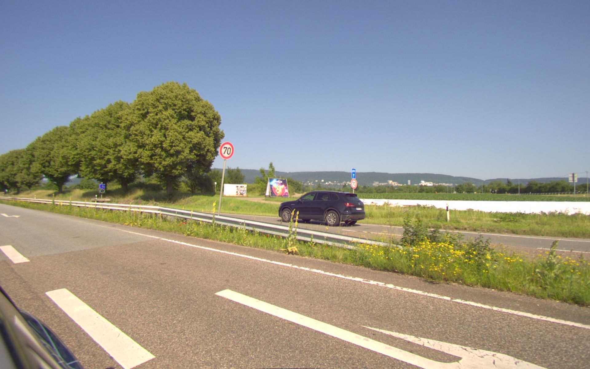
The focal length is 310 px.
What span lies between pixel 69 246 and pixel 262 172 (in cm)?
4761

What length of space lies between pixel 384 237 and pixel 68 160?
199ft

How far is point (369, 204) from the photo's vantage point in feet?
44.0

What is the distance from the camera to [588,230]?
1200cm

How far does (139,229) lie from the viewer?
11.2 meters

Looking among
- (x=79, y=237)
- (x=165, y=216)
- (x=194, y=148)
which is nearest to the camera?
(x=79, y=237)

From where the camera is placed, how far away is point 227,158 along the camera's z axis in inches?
421

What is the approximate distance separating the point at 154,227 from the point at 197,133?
31.2 meters

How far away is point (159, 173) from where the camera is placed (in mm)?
43639

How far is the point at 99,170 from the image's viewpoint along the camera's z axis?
173ft

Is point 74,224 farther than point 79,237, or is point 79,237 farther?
point 74,224

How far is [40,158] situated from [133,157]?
177ft

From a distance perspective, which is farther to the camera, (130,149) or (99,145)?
(99,145)

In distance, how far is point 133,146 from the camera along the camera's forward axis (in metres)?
37.8

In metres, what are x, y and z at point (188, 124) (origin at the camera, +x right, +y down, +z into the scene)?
(-13.31, -7.51, 40.10)

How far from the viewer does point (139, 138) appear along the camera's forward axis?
36.6 m

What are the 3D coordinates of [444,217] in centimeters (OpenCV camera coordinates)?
(763, 166, 1522)

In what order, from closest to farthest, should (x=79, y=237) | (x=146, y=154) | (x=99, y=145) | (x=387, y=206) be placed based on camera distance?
(x=79, y=237) < (x=387, y=206) < (x=146, y=154) < (x=99, y=145)

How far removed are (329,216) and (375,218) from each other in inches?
90.3

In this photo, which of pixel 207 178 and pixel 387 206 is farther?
pixel 207 178

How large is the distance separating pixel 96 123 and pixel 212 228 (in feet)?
174

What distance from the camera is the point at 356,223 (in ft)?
45.6

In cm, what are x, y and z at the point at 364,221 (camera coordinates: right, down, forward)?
(326, 164, 1357)
